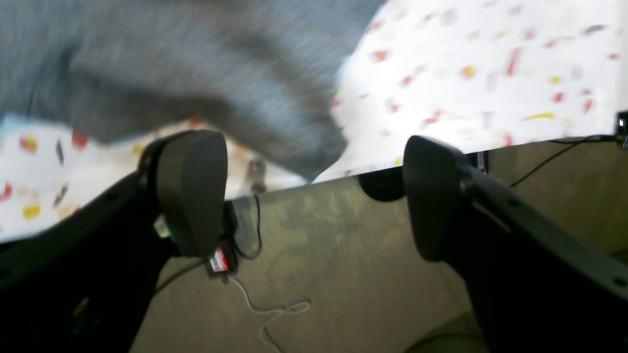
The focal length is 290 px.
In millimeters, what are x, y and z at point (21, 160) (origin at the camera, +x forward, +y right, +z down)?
(189, -195, -11)

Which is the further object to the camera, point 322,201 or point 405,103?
point 322,201

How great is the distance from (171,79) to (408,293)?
3.816 ft

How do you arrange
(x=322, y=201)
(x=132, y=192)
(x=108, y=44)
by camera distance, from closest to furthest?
(x=132, y=192)
(x=108, y=44)
(x=322, y=201)

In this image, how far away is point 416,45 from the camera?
0.201 meters

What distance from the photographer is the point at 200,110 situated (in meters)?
0.193

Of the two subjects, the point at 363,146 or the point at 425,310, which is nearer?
the point at 363,146

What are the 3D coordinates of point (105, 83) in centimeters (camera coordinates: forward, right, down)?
(18.2, -13.3, -5.9)

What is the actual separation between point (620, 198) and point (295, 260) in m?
1.281

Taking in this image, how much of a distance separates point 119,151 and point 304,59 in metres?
0.140

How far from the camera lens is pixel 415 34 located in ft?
0.654

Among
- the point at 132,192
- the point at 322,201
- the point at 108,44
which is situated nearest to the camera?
the point at 132,192

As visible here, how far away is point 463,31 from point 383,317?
1156 mm

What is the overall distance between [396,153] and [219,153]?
15.0 centimetres

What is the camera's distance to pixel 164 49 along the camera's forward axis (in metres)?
0.182

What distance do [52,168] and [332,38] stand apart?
20.7cm

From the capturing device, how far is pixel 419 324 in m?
1.161

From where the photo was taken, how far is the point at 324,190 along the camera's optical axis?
3.245 feet

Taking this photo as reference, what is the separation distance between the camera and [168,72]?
7.30 inches

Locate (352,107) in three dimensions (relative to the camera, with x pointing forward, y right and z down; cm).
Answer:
(20.7, 2.8, -4.9)

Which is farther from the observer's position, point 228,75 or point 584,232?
point 584,232

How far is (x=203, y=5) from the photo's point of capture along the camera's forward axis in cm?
17.8

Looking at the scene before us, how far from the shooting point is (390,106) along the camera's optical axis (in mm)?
209
